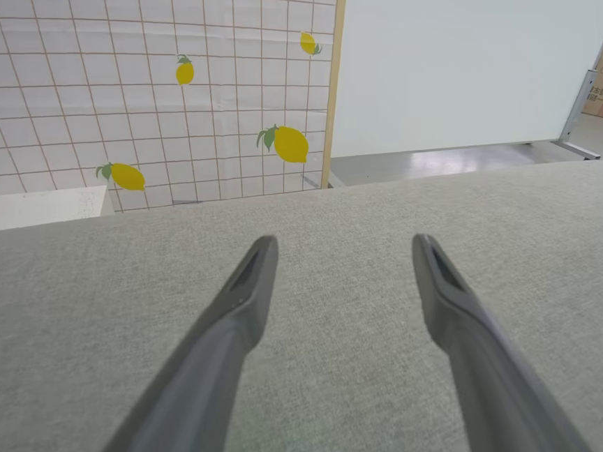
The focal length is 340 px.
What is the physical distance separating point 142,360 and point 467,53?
108.9cm

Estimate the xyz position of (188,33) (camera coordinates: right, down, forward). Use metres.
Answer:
(-0.184, -0.314, 0.564)

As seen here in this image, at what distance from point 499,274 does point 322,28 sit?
22.83 inches

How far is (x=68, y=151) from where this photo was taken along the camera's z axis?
23.98 inches

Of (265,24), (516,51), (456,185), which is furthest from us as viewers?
(516,51)

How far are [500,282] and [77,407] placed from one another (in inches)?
8.36

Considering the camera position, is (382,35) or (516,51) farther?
(516,51)

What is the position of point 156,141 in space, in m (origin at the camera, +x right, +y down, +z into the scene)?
(-0.264, -0.155, 0.647)

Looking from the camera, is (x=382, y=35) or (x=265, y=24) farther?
(x=382, y=35)

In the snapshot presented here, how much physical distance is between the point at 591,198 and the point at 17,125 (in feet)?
2.597

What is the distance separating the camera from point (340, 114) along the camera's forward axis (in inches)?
35.39

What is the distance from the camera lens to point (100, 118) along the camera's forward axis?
1.957 feet

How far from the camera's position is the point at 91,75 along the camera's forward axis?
1.831 ft

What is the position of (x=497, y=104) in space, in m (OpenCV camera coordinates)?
(0.635, -0.396, 1.062)

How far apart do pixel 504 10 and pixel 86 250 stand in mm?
1144

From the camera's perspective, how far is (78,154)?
0.618 metres

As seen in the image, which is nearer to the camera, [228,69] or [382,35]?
[228,69]

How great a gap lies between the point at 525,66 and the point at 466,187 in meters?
1.016

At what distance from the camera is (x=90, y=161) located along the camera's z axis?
0.630 meters

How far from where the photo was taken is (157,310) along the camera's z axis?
16.7 cm

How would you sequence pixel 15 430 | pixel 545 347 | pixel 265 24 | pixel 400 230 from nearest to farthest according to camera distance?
pixel 15 430, pixel 545 347, pixel 400 230, pixel 265 24

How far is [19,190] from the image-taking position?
621mm

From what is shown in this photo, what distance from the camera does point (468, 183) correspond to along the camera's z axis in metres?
0.313
